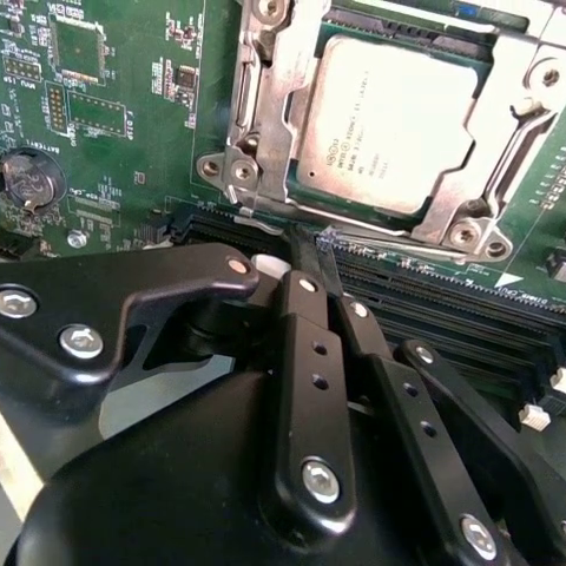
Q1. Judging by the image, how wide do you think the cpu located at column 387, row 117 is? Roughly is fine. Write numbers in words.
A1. Four centimetres

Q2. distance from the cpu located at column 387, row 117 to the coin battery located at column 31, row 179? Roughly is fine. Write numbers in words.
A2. Twelve centimetres

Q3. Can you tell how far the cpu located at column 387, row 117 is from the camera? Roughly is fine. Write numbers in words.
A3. Twelve centimetres

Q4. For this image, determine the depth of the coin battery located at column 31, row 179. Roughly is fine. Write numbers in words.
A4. Seventeen centimetres

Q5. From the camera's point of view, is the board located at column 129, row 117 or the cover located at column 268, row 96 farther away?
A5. The board

